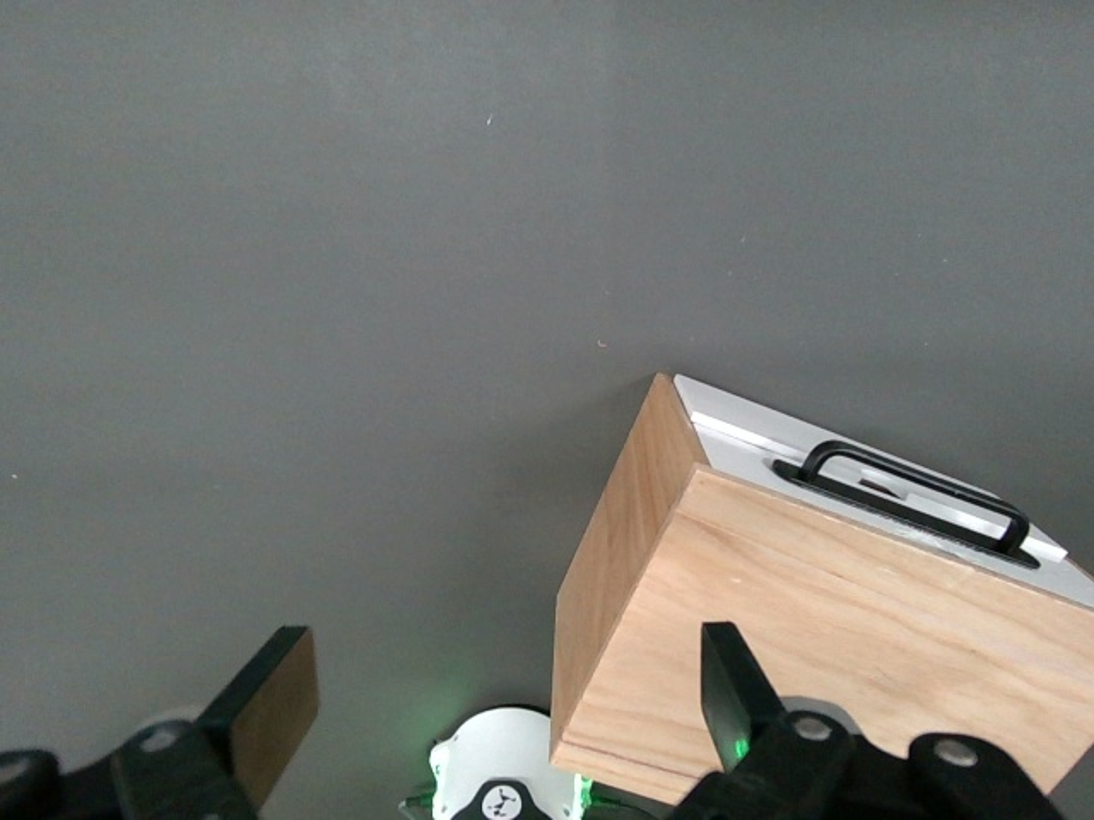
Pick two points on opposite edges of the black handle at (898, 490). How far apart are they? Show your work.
True span ≈ 16.5 cm
Opposite edges: (807, 457), (1025, 536)
Apparent span = √((1025 - 807)² + (536 - 457)²) = 232 px
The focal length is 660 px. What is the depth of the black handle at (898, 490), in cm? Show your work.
Depth = focal length · true span / apparent span = 660 · 16.5 / 232 = 46.9 cm
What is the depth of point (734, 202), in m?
0.544
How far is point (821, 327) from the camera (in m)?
0.576
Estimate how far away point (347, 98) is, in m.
0.527
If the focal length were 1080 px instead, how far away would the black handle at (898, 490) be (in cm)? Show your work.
Depth = focal length · true span / apparent span = 1080 · 16.5 / 232 = 76.8 cm
